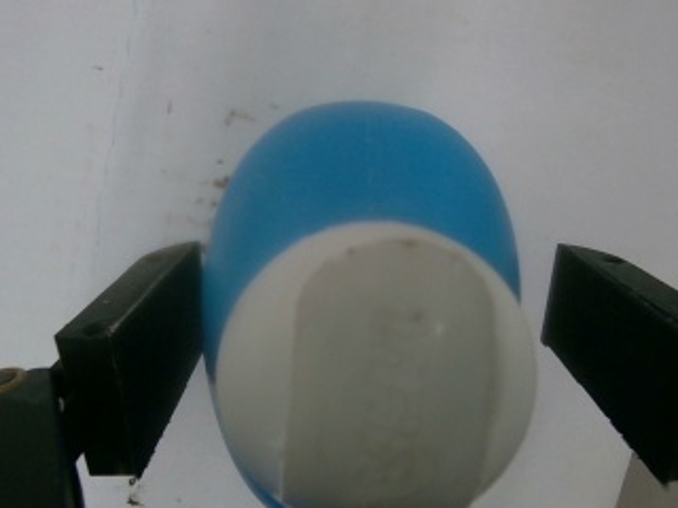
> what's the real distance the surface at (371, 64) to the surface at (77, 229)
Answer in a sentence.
My estimate is 168 mm.
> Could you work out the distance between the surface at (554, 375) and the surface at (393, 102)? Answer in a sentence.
That's roughly 164 mm.
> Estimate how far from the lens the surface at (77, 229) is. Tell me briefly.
About 229 mm from the camera.
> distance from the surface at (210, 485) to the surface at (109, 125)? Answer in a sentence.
It comes to 195 mm.
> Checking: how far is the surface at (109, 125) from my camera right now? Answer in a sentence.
I'd say 224 mm.
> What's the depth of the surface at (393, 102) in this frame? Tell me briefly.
225 mm.
